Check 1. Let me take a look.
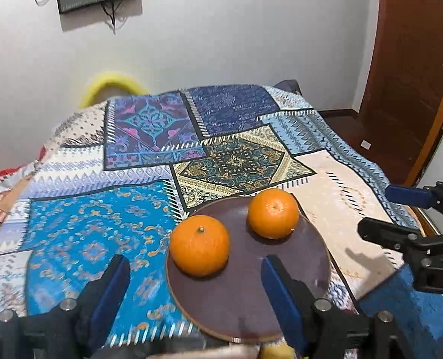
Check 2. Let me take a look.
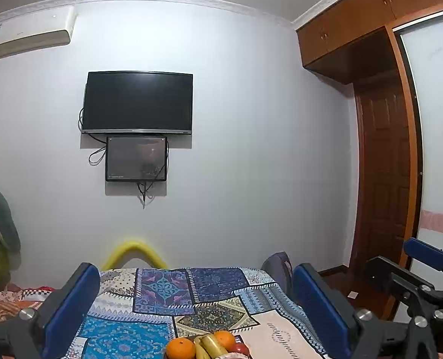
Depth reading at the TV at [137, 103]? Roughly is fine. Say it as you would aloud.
One thousand three hundred ninety-five millimetres
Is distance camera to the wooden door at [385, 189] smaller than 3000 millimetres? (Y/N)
Y
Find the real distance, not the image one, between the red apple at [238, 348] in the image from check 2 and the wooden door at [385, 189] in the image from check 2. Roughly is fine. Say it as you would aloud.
Two thousand thirty-five millimetres
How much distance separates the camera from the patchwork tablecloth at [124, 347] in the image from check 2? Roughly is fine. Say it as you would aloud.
Four hundred seventeen millimetres
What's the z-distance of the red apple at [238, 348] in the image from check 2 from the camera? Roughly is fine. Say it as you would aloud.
Four hundred fourteen millimetres
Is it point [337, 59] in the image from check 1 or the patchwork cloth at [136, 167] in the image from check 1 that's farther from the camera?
Point [337, 59] in the image from check 1
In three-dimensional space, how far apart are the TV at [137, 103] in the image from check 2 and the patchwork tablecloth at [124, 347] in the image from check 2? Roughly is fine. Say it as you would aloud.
One thousand three hundred seventy-three millimetres
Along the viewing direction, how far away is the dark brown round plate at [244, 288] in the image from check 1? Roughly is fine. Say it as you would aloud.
Two hundred forty-three millimetres
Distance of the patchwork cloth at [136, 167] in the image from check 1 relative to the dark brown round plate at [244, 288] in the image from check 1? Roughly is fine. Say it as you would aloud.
Two hundred eighty-eight millimetres
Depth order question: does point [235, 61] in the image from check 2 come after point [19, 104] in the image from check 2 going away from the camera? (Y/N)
Y
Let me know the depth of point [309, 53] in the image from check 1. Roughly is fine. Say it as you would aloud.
One thousand four hundred forty-five millimetres
